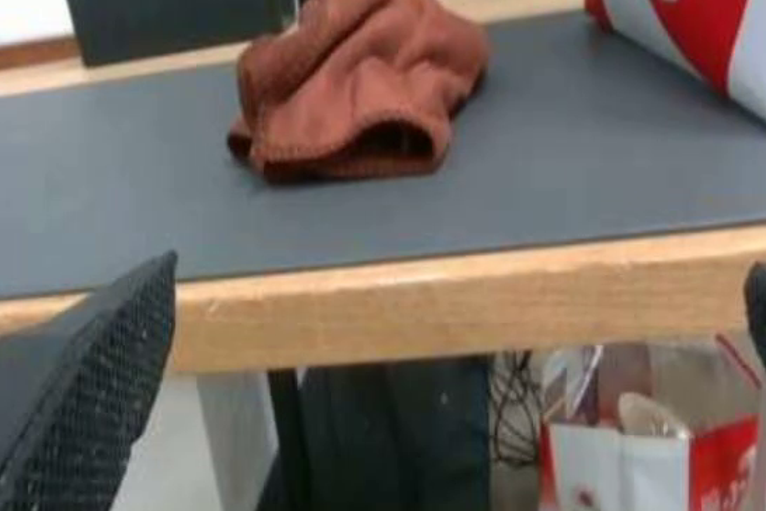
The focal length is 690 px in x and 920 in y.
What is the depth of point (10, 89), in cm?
70.6
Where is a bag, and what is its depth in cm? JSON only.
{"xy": [653, 445], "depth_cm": 90.9}
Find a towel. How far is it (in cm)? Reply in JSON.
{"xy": [354, 94], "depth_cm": 30.4}
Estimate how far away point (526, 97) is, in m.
0.369
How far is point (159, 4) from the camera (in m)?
0.731
